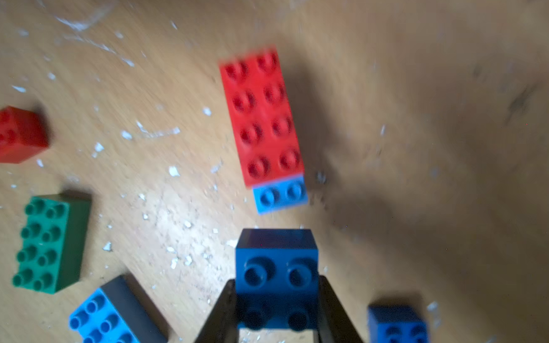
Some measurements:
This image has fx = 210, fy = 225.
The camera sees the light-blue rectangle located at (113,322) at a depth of 5.8 in.
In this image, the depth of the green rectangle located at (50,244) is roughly 6.0 in.
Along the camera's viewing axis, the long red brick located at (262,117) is 4.3 in out.
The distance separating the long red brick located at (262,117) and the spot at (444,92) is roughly 5.7 in.
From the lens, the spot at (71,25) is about 6.8 in away.
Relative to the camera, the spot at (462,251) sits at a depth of 6.2 in.
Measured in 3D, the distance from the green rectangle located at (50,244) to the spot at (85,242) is 0.8 in.
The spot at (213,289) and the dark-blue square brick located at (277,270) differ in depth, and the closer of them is the dark-blue square brick located at (277,270).
